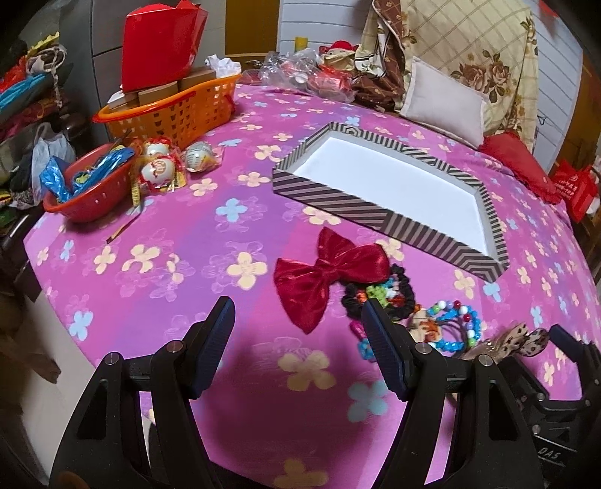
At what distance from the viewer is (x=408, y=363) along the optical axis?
0.067 meters

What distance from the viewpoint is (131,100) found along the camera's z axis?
10.46 inches

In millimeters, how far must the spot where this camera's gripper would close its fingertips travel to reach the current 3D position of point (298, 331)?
63

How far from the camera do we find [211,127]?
437 millimetres

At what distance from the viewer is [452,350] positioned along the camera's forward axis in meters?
0.164

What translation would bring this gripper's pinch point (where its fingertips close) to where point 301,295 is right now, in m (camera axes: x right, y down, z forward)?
(0.004, 0.006, 0.059)

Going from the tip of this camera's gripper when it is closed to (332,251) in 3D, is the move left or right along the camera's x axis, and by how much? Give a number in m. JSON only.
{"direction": "right", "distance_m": 0.034}

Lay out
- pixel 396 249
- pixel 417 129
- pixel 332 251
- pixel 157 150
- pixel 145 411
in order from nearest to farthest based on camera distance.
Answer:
pixel 145 411 → pixel 332 251 → pixel 396 249 → pixel 157 150 → pixel 417 129

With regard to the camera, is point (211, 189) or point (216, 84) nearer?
point (211, 189)

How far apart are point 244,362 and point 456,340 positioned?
19.9 centimetres

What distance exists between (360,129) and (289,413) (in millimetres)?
441

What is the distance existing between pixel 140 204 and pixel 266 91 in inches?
24.62

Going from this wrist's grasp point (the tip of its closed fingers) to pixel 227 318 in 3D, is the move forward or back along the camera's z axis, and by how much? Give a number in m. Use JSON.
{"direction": "back", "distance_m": 0.028}

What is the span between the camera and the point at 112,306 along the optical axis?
0.173 metres

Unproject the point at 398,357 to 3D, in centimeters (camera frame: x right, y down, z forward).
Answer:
(3.7, 4.0, 7.1)

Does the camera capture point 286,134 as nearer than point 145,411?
No

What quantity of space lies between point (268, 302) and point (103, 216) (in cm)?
28.2

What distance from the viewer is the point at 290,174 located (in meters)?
0.263

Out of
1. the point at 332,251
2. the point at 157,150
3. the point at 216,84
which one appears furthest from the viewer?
the point at 216,84

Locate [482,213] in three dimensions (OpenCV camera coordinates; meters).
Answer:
(0.320, -0.057, 0.304)

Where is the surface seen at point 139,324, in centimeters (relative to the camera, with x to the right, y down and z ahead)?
(-14.5, 7.2, 16.7)

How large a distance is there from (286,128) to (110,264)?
0.419 meters

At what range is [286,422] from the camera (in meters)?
0.132

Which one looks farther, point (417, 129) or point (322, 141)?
point (417, 129)

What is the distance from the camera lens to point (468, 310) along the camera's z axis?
190 millimetres

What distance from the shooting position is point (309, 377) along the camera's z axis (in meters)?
0.157

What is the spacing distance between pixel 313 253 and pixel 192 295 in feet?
0.415
